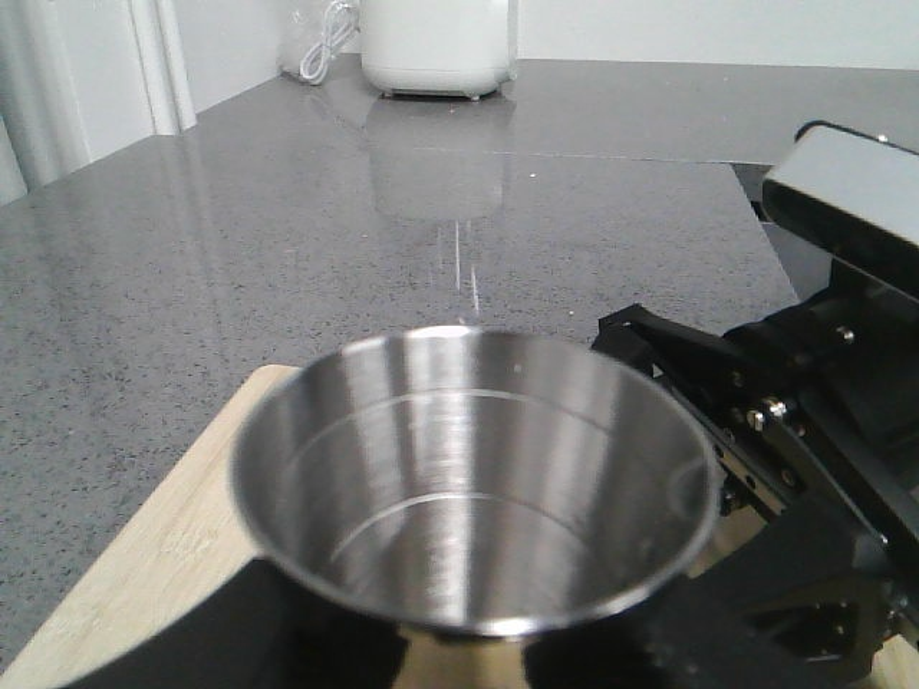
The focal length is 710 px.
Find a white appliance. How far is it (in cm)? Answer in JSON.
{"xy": [422, 46], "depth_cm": 91.0}
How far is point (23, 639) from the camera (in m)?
0.239
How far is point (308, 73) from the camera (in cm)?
103.8
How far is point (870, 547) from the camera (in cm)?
16.4
